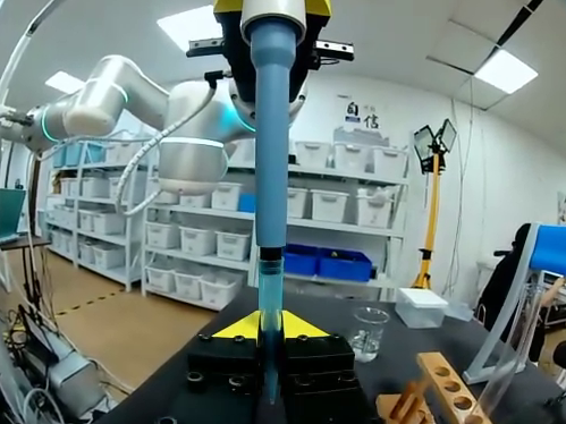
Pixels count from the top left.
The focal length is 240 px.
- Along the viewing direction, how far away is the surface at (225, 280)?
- 2017 mm
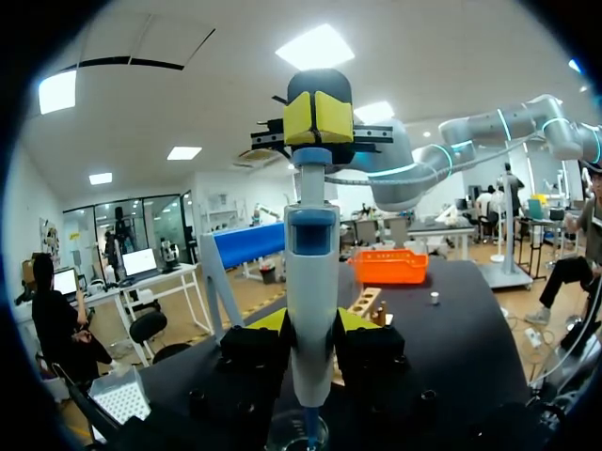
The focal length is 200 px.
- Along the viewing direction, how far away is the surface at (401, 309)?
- 471 mm
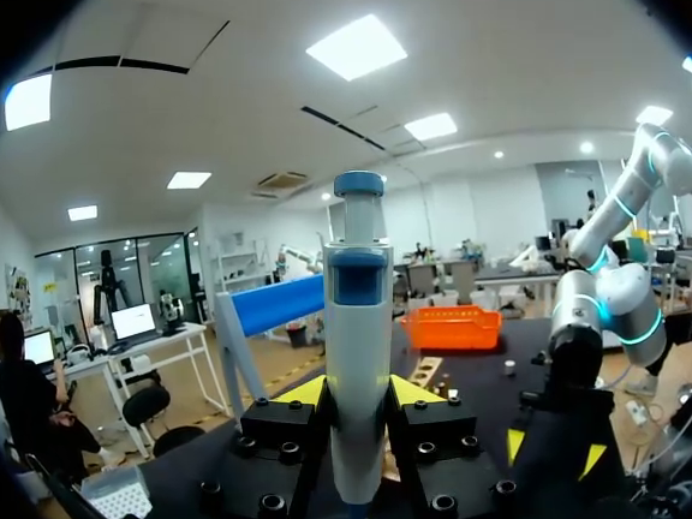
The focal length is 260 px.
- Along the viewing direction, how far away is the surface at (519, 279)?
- 1533 mm
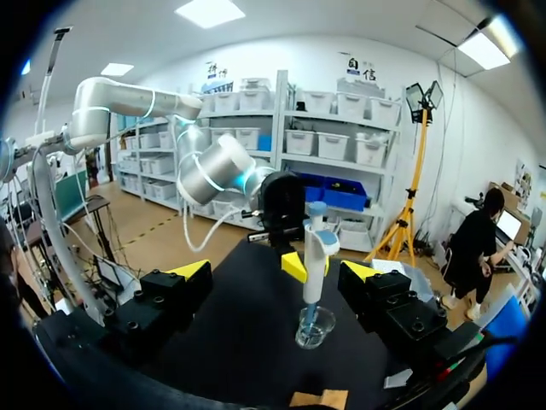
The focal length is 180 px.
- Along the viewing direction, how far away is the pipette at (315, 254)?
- 180 mm
